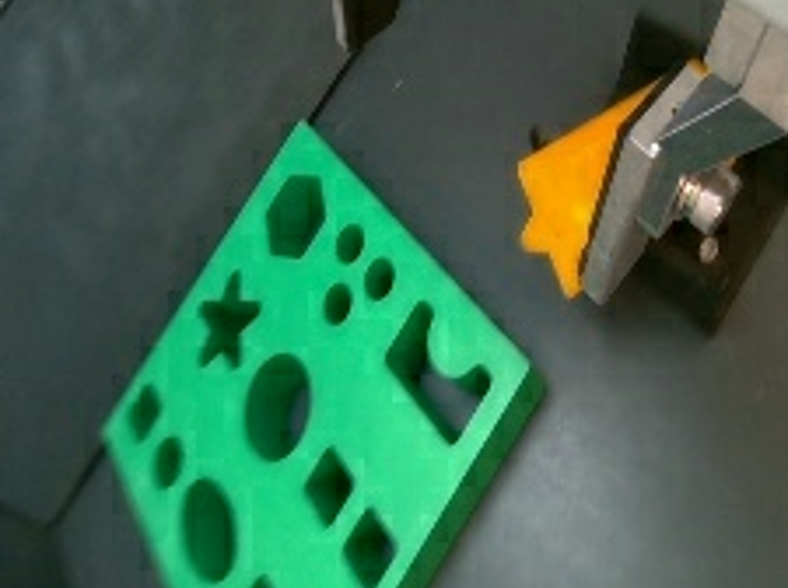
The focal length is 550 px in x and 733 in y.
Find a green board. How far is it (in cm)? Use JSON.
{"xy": [320, 418], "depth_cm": 34.3}
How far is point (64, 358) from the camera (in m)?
0.446
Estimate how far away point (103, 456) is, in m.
0.464
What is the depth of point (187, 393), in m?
0.386
